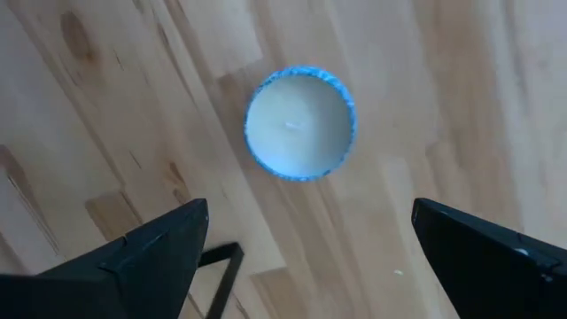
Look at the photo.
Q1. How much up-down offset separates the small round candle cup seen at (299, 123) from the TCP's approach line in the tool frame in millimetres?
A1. Up 18 mm.

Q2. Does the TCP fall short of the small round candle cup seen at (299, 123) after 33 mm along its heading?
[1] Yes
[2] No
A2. [1]

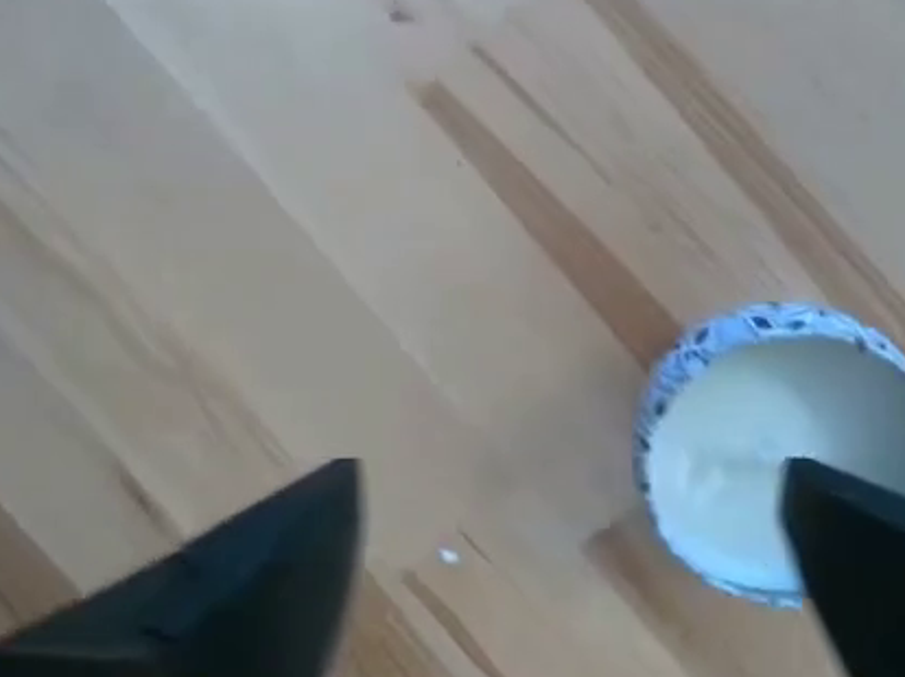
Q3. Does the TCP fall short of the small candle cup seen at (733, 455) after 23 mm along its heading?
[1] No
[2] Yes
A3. [2]

